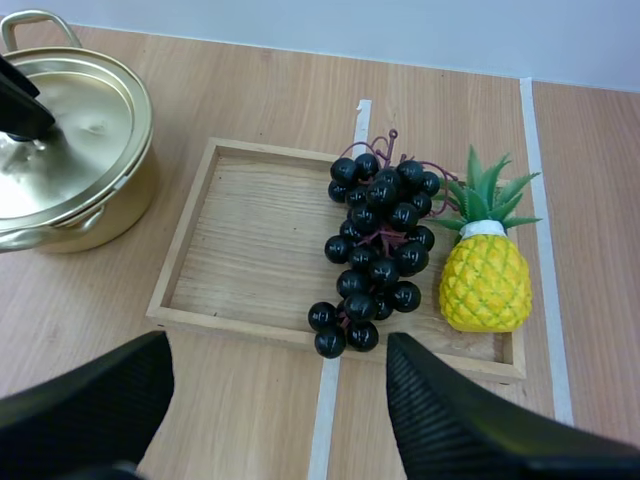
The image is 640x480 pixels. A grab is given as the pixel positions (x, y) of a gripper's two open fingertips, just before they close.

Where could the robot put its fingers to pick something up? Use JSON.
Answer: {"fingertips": [[469, 182], [473, 217]]}

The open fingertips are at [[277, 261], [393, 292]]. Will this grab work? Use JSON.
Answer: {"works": false, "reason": "finger_hits_object"}

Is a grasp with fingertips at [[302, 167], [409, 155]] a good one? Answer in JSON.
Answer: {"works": false, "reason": "slips"}

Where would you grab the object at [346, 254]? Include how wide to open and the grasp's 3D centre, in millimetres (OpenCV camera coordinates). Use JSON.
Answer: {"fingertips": [[321, 252], [443, 233]], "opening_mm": 89, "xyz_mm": [43, -1, 275]}

